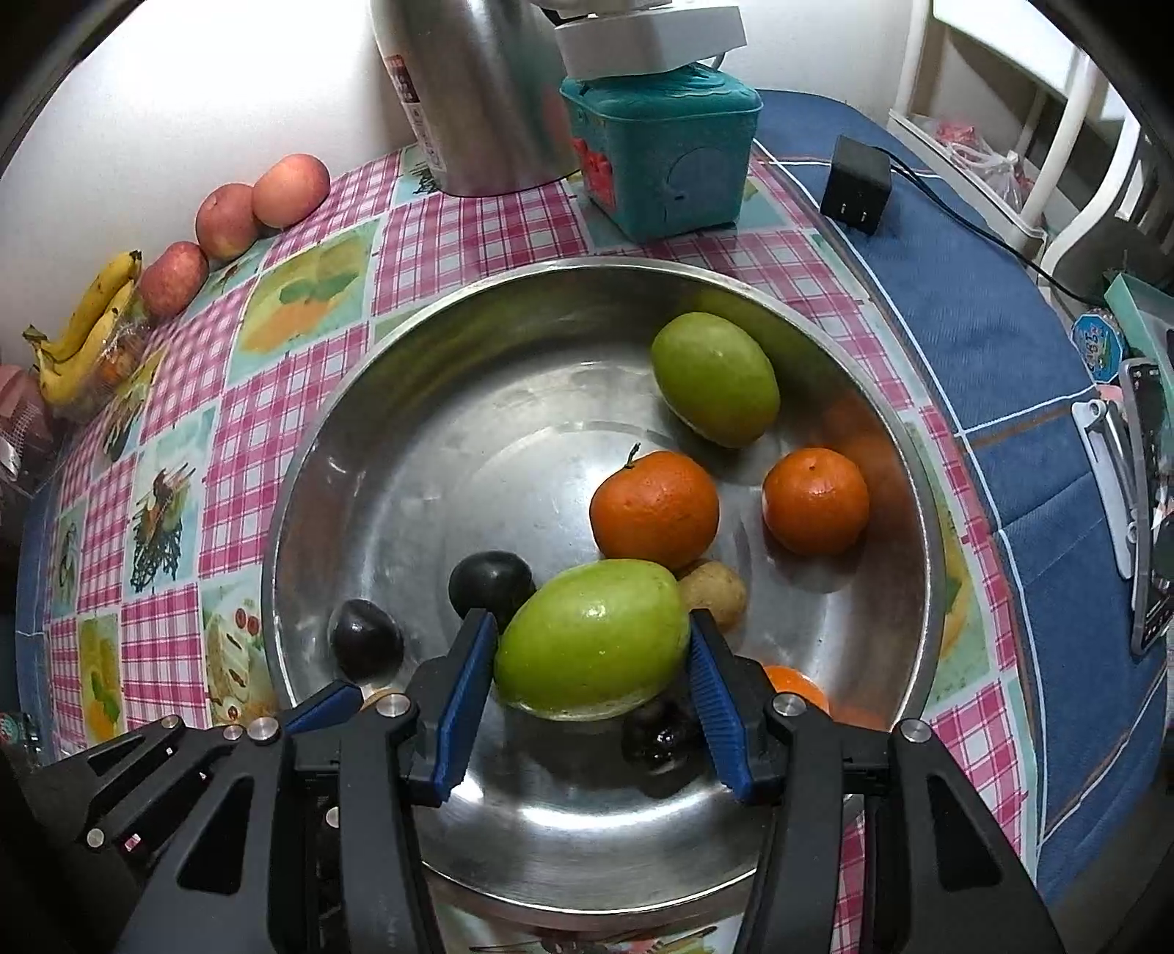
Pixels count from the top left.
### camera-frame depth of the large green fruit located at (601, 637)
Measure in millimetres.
95 mm

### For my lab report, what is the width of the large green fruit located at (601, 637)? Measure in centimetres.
4.8 cm

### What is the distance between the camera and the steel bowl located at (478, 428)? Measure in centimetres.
17.6 cm

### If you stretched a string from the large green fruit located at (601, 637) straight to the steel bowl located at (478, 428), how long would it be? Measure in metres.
0.110 m

